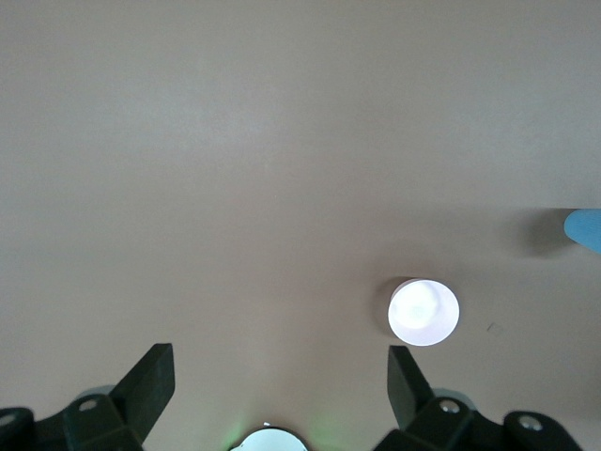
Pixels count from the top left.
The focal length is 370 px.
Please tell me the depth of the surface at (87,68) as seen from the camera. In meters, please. 0.613
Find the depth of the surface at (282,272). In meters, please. 0.663
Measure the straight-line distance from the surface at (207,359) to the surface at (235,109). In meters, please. 0.469
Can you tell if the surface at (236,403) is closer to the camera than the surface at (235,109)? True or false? false
